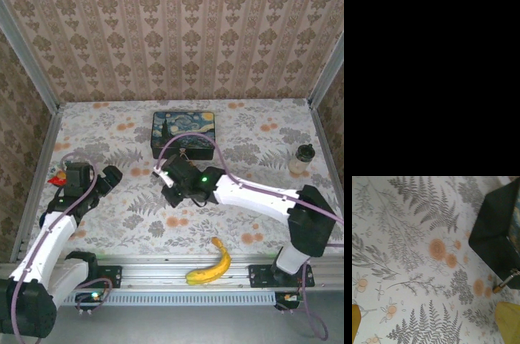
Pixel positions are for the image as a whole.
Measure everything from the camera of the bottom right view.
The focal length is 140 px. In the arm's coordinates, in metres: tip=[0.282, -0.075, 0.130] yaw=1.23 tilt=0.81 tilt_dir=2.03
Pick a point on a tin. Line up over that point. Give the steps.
Tin: at (494, 239)
Going straight down, the gripper lands at: (376, 292)
Gap right in the picture: about 0.199 m
Gap up in the picture: about 0.089 m
Picture right, in the arm's axes = (cos(yaw), sin(yaw)) = (cos(1.23), sin(1.23)) = (0.334, 0.942)
Picture up, in the arm's axes = (-sin(yaw), cos(yaw)) = (-0.942, 0.334)
Move = gap right * picture right + gap up * picture up = 0.199 * (0.334, 0.942) + 0.089 * (-0.942, 0.334) = (-0.017, 0.217) m
New position = tip + move = (0.282, -0.075) + (-0.017, 0.217) = (0.265, 0.142) m
Distance to move = sqrt((-0.017)^2 + 0.217^2) = 0.218 m
Lined up already (within 0.02 m)? 0.218 >= 0.02, so no
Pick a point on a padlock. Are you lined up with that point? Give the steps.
Padlock: at (508, 280)
Going straight down, the gripper lands at: (376, 292)
Gap right in the picture: about 0.285 m
Gap up in the picture: about 0.005 m
Picture right, in the arm's axes = (cos(yaw), sin(yaw)) = (cos(1.23), sin(1.23)) = (0.334, 0.942)
Picture up, in the arm's axes = (-sin(yaw), cos(yaw)) = (-0.942, 0.334)
Move = gap right * picture right + gap up * picture up = 0.285 * (0.334, 0.942) + 0.005 * (-0.942, 0.334) = (0.090, 0.270) m
New position = tip + move = (0.282, -0.075) + (0.090, 0.270) = (0.372, 0.195) m
Distance to move = sqrt(0.090^2 + 0.270^2) = 0.285 m
Lined up (within 0.02 m)? 0.285 >= 0.02, so no
